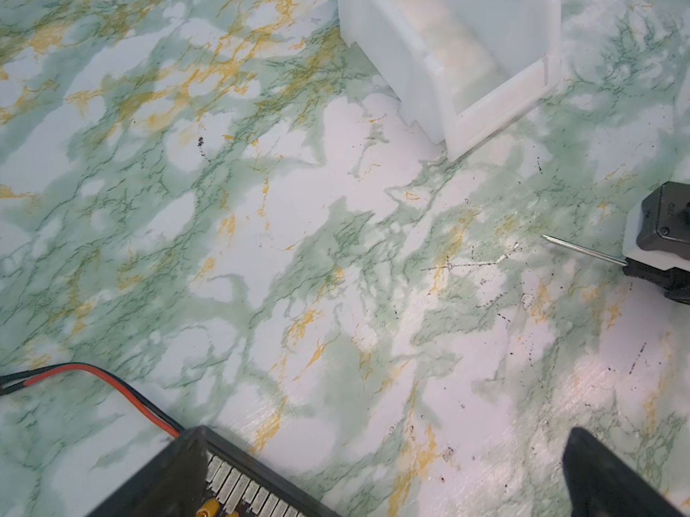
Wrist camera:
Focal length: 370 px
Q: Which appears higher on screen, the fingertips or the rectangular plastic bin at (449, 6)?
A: The rectangular plastic bin at (449, 6).
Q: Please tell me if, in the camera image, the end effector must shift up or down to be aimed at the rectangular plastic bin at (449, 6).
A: Up.
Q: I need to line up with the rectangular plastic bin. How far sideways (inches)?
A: Right: 2.8 inches.
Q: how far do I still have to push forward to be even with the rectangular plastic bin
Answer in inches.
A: Approx. 13.6 inches.
